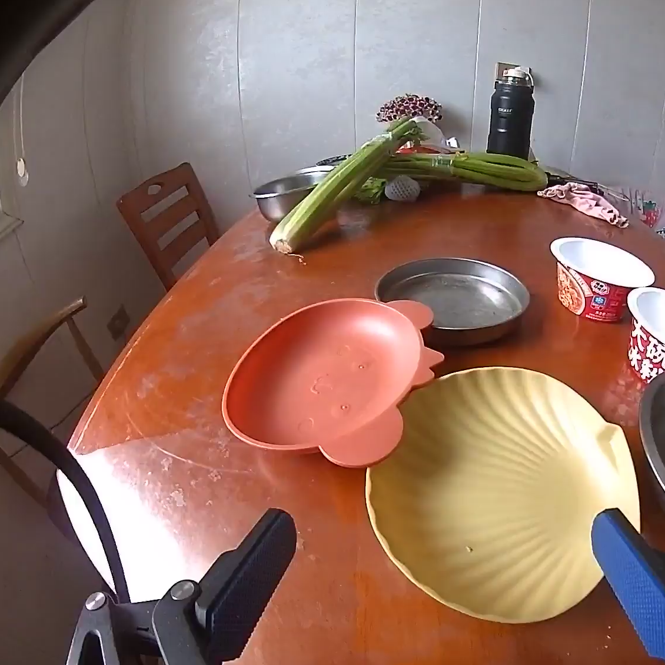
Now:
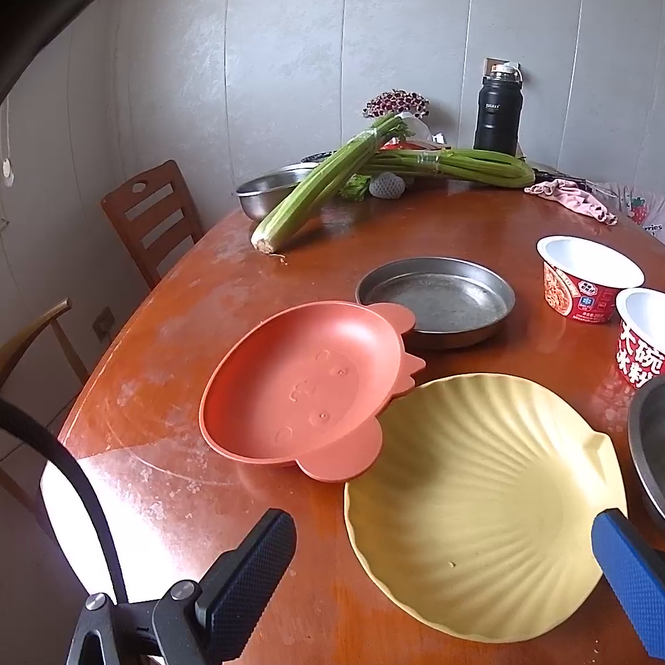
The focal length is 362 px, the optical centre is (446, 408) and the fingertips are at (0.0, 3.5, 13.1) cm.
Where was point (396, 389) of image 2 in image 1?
[416, 380]
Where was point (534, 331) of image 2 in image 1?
[548, 329]
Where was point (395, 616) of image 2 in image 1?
[414, 599]
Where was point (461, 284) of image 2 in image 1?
[477, 284]
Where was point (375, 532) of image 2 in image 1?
[396, 517]
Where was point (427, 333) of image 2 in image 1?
[445, 329]
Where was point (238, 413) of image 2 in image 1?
[261, 404]
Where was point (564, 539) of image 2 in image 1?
[579, 527]
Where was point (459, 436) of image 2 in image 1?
[477, 427]
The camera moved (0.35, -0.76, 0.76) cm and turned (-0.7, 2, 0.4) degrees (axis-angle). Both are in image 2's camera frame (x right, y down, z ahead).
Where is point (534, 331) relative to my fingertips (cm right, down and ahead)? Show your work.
Same point in image 1: (548, 329)
Lens distortion: small
Corrected for the turn = (548, 329) rotated by (0.7, -2, -0.4) degrees = (534, 324)
Disparity in y = 324 - 331 = -7 px, too small to triangulate
Depth by eye ≈ 30.6 cm
Right of the camera ≈ 7.7 cm
Down from the camera ≈ -6.7 cm
Offset = (right, down, depth) - fingertips = (7.7, -6.7, 30.6) - (0.0, 3.5, 13.1) = (7.7, -10.2, 17.5) cm
If I closed now, would that point be between the fingertips? no
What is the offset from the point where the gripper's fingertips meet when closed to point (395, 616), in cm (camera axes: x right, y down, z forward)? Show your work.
Same point in image 1: (414, 599)
Lens distortion: too large to triangulate
Depth by eye ≈ 15.1 cm
Right of the camera ≈ -2.4 cm
Down from the camera ≈ 9.9 cm
Offset = (right, down, depth) - fingertips = (-2.4, 9.9, 15.1) - (0.0, 3.5, 13.1) = (-2.4, 6.4, 2.0) cm
If I closed now, would that point be between the fingertips? no
